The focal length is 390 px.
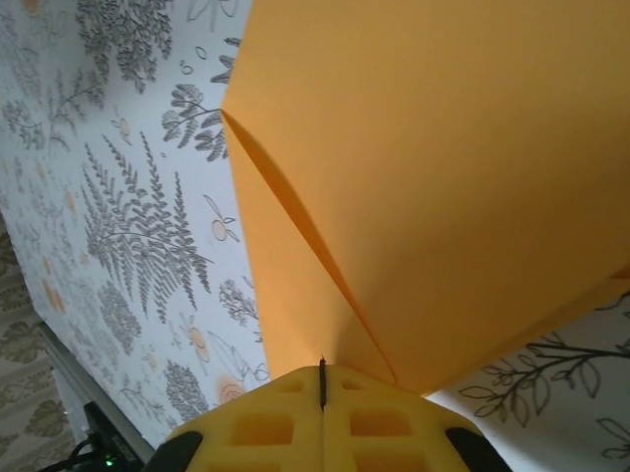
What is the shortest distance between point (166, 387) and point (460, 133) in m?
0.230

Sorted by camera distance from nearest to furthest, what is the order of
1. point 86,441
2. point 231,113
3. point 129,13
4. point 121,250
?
point 231,113 < point 129,13 < point 121,250 < point 86,441

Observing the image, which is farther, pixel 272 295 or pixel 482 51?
pixel 272 295

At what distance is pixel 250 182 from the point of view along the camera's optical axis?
0.380ft

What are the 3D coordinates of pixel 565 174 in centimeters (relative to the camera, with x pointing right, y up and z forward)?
(3.9, 1.0, 6.0)

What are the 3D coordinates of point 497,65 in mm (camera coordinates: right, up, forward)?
(30, 28, 63)

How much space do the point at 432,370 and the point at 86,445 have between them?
485 millimetres

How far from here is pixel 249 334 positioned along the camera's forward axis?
0.147 m

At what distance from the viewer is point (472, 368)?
0.271 feet

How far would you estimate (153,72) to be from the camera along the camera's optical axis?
14.1cm

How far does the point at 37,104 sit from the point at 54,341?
1.313 feet

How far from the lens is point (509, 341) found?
0.075 meters

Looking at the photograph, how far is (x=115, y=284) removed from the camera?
247 millimetres

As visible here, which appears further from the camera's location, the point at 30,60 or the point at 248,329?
the point at 30,60

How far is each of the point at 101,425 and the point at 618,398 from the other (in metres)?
0.461

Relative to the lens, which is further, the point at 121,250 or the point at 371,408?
the point at 121,250

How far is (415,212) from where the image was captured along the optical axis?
80 mm

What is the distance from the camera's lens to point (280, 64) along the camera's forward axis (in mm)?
96

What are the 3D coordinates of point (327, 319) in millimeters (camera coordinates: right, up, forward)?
(3, -23, 106)

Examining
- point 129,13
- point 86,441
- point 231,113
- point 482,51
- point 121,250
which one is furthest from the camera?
point 86,441

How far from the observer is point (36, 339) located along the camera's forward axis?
58.3 centimetres

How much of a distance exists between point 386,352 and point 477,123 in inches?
2.23
